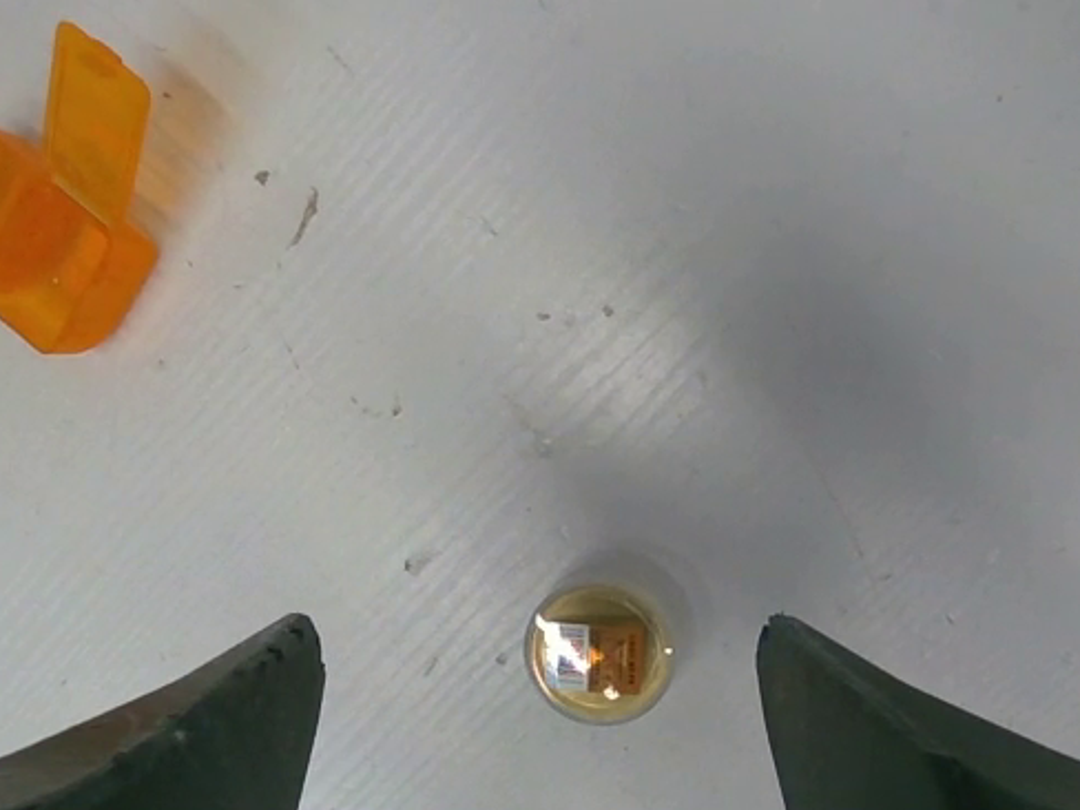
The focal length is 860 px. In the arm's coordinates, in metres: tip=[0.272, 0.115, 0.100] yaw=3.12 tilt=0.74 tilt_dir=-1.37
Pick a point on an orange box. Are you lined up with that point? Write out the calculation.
Orange box: pixel (23, 224)
Going straight down, the gripper lands at: (605, 548)
Error right in the image ≈ -0.152 m
Error up in the image ≈ 0.085 m
Image right, in the arm's axes = (cos(yaw), sin(yaw)) = (cos(3.12), sin(3.12)) = (-1.000, 0.022)
Image up, in the arm's axes = (-sin(yaw), cos(yaw)) = (-0.022, -1.000)
Move = error right * image right + error up * image up = -0.152 * (-1.000, 0.022) + 0.085 * (-0.022, -1.000) = (0.150, -0.088) m
Goal = tip + move = (0.272, 0.115) + (0.150, -0.088) = (0.422, 0.027) m
Length of the move = sqrt(0.150^2 + (-0.088)^2) = 0.174 m
Lined up (within 0.02 m)? 0.174 >= 0.02, so no
